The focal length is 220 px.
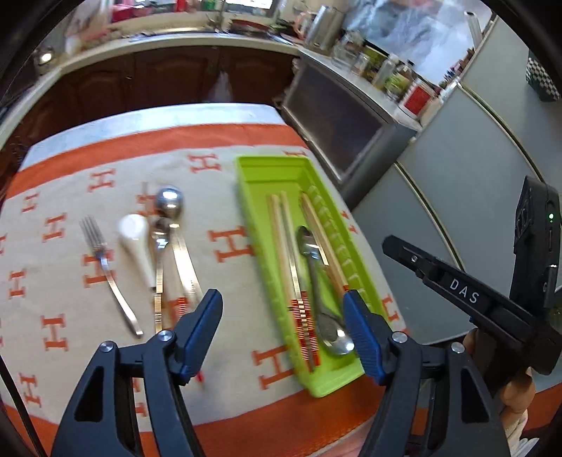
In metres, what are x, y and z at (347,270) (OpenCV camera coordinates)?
(0.088, 0.041, 0.270)

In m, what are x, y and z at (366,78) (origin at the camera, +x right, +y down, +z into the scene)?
(0.383, -0.703, 0.699)

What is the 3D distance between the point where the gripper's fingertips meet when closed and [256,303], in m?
0.11

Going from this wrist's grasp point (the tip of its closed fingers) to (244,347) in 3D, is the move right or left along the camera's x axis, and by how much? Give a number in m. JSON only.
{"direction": "left", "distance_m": 0.036}

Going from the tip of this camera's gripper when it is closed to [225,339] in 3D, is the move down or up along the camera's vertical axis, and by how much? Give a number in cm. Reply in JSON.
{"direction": "down", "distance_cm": 6.9}

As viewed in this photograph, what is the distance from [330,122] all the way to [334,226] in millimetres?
624

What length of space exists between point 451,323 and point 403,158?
1.689ft

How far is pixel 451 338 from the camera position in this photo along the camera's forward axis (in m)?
0.45

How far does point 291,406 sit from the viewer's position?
18.0 cm

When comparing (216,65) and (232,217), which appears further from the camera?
(216,65)

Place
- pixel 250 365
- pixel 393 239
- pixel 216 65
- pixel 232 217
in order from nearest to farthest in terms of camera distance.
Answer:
pixel 393 239 → pixel 250 365 → pixel 232 217 → pixel 216 65

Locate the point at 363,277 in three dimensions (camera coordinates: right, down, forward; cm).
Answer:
(10.2, 4.7, 24.7)

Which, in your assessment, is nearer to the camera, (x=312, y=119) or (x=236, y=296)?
(x=236, y=296)

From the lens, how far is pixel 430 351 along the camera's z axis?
0.214 feet

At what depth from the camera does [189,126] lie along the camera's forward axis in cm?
34.9

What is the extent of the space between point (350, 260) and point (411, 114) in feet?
2.26

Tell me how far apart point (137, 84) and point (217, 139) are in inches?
27.28

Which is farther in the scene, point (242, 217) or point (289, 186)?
point (289, 186)

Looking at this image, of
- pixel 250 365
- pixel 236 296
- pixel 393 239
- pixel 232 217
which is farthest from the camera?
pixel 232 217

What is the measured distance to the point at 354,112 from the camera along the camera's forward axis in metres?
0.62

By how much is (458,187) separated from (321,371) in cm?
53.0

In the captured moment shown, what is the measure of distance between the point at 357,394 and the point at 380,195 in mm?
598

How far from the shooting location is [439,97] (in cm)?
44.8

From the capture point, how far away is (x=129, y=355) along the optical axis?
0.06m

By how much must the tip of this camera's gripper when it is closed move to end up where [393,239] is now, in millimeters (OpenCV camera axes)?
(100, -34, 41)

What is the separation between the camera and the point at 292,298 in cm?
24.3

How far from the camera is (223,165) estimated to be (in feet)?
1.05
